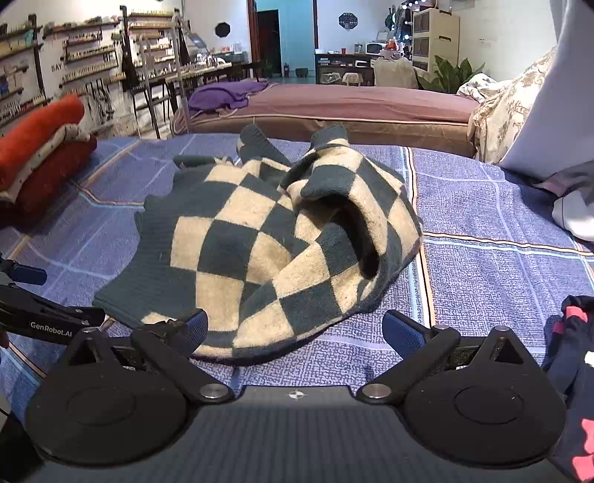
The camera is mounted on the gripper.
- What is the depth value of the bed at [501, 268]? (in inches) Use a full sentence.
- In camera coordinates, the bed at [501, 268] has a depth of 10.4 inches.
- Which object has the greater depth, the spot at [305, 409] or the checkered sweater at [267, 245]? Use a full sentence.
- Of the spot at [305, 409] and the checkered sweater at [267, 245], the one sitting further away is the checkered sweater at [267, 245].
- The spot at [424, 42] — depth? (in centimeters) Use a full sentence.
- The depth of the spot at [424, 42] is 172.6 centimeters.
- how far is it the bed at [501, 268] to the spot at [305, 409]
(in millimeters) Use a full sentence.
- The actual distance between the bed at [501, 268] and the spot at [305, 409] is close to 317 millimeters.
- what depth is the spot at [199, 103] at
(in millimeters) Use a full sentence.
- The spot at [199, 103] sits 894 millimeters from the camera.
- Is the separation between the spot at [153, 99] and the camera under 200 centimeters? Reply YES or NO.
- NO.
